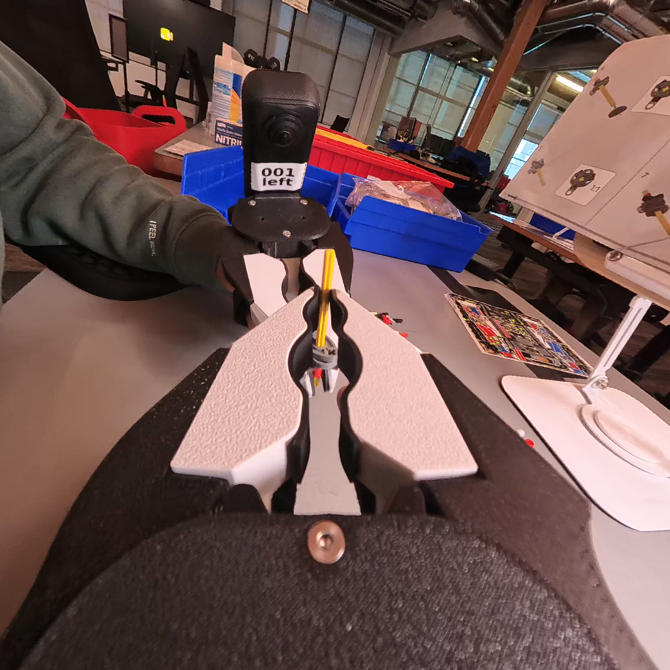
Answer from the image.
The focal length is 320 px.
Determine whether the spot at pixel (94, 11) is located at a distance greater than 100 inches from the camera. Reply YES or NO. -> YES.
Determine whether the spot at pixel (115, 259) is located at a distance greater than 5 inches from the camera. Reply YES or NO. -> YES.
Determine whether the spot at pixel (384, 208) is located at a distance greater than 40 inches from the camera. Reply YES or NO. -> NO.
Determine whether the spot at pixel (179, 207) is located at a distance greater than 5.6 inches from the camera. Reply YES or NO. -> YES.
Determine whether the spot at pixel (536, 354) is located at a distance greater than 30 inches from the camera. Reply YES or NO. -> NO.
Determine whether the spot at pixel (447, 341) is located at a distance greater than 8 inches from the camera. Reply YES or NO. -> YES.
